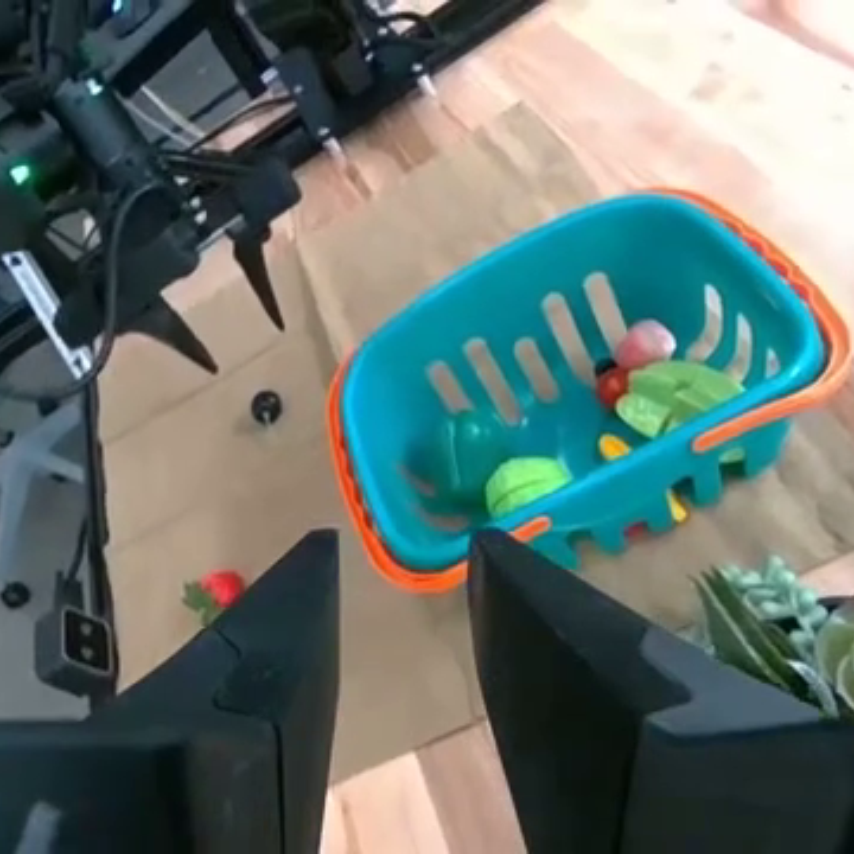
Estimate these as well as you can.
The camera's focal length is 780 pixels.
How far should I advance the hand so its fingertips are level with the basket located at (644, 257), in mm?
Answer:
347 millimetres ahead.
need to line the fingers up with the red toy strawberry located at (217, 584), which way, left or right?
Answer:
My answer: left.
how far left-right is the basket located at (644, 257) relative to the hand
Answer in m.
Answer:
From here, 0.160 metres to the right.
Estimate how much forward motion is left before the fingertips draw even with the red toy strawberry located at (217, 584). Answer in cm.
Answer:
34.5 centimetres from the fingertips.
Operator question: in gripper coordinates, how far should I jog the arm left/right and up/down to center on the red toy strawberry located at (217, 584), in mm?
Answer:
The gripper should go 93 millimetres to the left and 221 millimetres down.
